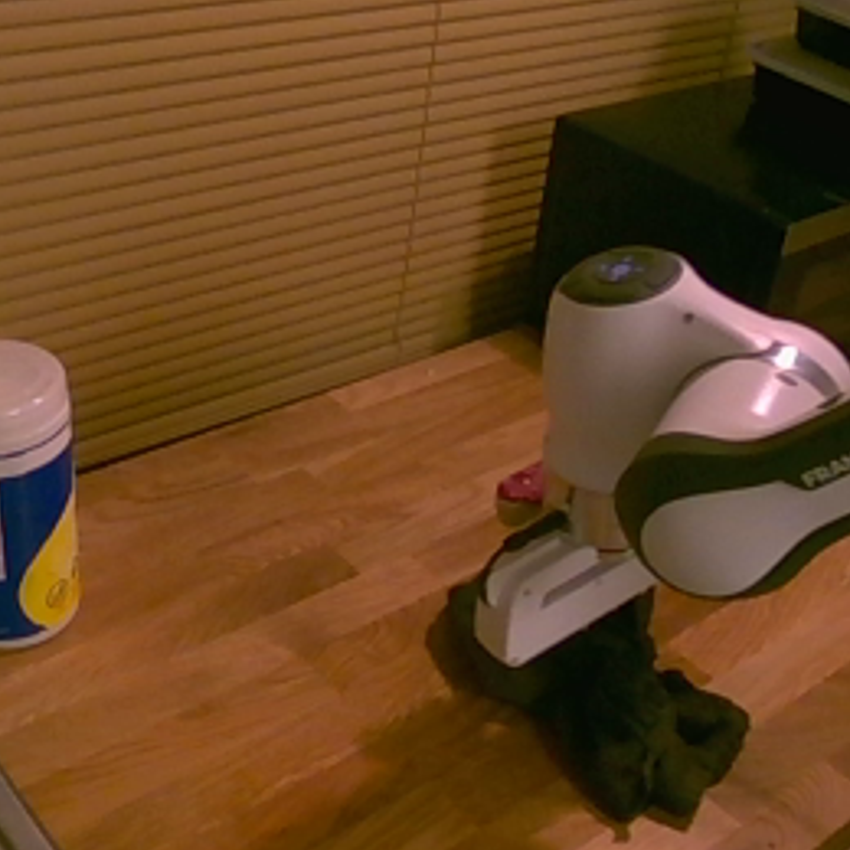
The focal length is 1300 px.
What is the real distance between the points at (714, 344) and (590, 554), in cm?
17.1
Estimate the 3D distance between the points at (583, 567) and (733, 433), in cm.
20.2
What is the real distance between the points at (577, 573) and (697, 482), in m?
0.200
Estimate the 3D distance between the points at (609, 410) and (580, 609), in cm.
16.6
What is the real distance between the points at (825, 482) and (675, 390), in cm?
14.2
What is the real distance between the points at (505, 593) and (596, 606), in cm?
7.9
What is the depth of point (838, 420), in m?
0.604
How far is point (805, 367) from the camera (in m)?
0.704
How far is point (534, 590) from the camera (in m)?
0.813
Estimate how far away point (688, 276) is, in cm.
72.3
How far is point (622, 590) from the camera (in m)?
0.869
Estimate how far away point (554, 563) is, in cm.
81.3
